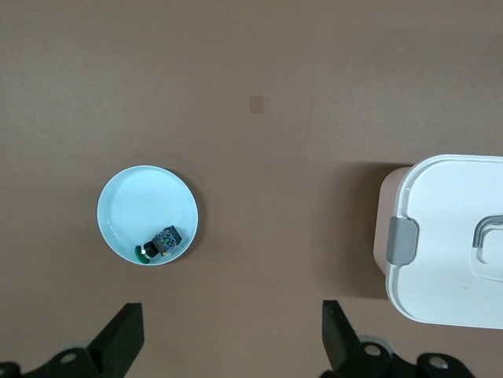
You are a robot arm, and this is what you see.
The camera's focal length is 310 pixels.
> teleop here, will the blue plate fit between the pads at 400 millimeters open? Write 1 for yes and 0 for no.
1
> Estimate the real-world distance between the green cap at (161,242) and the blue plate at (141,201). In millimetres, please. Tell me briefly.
Somewhere around 87 millimeters.
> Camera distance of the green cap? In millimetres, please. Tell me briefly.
543 millimeters.
